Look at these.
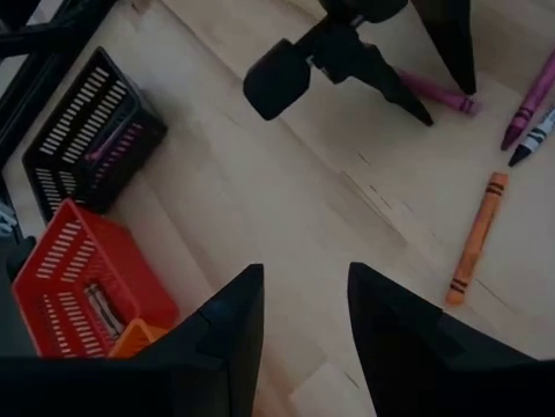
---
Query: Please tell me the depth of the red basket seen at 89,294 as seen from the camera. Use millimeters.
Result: 373
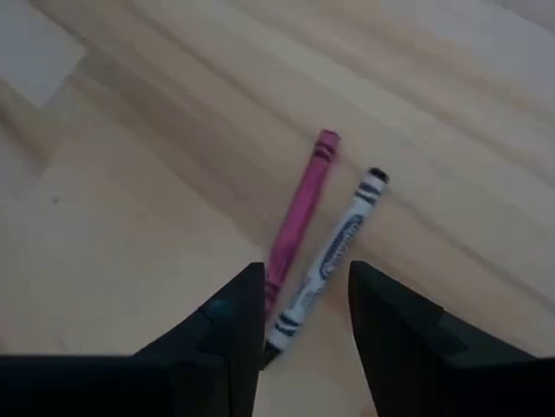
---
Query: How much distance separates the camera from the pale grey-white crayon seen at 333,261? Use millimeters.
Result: 155
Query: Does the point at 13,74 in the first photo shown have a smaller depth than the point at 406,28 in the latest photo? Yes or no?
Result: No
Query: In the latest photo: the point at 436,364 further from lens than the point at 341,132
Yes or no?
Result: No
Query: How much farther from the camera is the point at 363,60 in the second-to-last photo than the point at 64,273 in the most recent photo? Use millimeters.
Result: 38
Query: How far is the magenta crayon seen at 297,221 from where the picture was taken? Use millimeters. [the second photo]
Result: 163
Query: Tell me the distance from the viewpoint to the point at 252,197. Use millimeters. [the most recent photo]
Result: 170
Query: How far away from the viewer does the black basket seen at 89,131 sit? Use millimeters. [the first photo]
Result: 423
